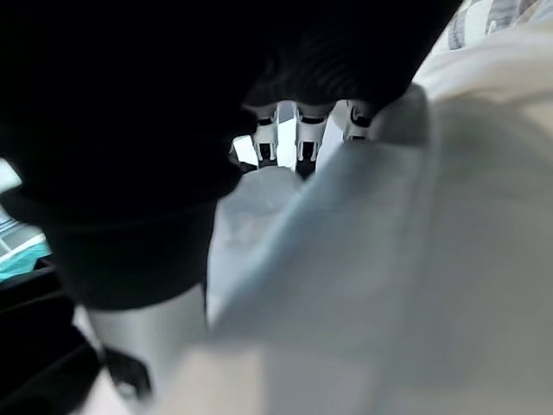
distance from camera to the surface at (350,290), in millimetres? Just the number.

98

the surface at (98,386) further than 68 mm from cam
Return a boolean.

True

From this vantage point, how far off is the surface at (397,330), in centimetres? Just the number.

9.0

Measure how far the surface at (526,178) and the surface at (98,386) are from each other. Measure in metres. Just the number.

0.266

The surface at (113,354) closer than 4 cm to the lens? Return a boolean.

False

